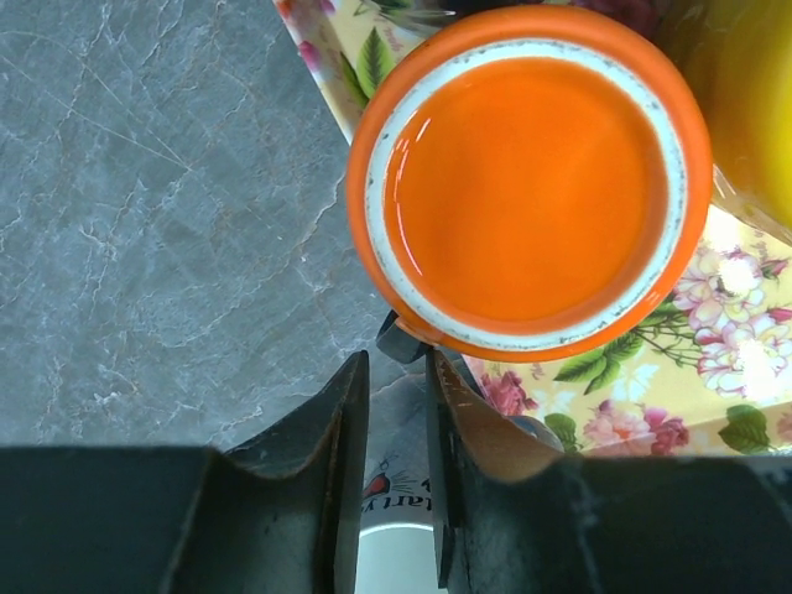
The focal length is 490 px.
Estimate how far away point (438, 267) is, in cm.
11.9
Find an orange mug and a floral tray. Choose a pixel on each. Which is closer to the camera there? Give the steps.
Orange mug: pixel (529, 176), depth ≈ 10.8 cm
Floral tray: pixel (697, 383), depth ≈ 21.1 cm
Comparison: 10.8 < 21.1
Answer: orange mug
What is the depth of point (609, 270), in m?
0.11
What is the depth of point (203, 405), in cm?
28.3
